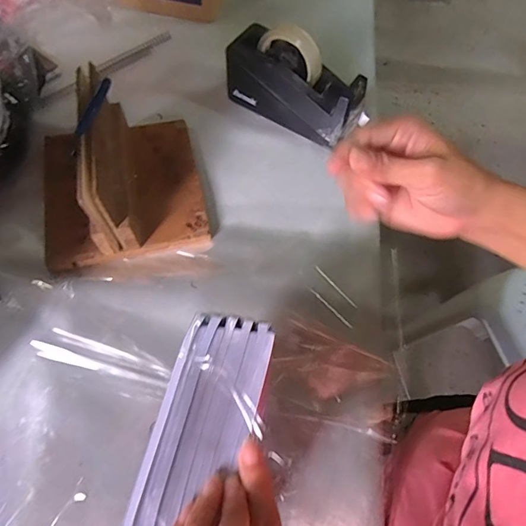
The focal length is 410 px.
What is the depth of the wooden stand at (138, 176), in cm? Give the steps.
Opposite edges: (107, 99), (107, 264)
Actual size ≈ 20.5 cm
Size in pixels = 264 − 99 = 165 px
Distance = focal length × actual size / size in pixels = 410 × 20.5 / 165 = 50.9 cm
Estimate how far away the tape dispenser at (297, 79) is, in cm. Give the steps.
Opposite edges: (226, 48), (369, 119)
Actual size ≈ 23.1 cm
Size in pixels = √((369 − 226)² + (119 − 48)²) = 160 px
Distance = focal length × actual size / size in pixels = 410 × 23.1 / 160 = 59.2 cm
